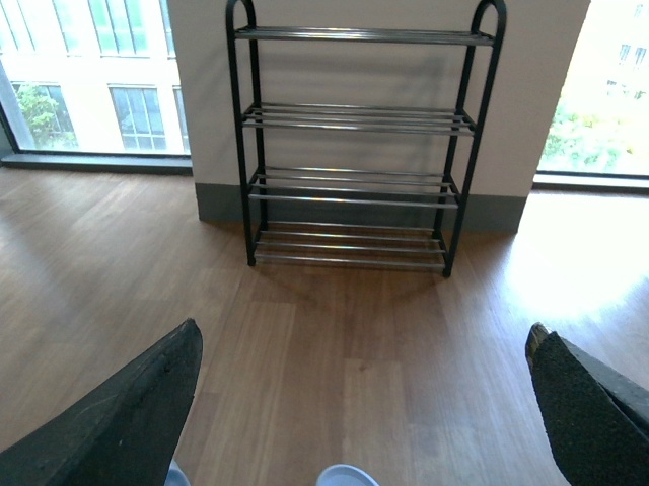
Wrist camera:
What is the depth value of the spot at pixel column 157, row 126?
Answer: The camera is 63.6 in from the spot at pixel column 157, row 126.
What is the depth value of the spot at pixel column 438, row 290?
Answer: The camera is 36.9 in from the spot at pixel column 438, row 290.
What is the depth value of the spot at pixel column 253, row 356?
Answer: The camera is 30.1 in from the spot at pixel column 253, row 356.
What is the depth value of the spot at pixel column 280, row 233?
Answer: The camera is 44.3 in from the spot at pixel column 280, row 233.
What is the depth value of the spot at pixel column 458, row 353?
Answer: The camera is 30.4 in from the spot at pixel column 458, row 353.
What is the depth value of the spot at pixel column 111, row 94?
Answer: The camera is 61.7 in from the spot at pixel column 111, row 94.
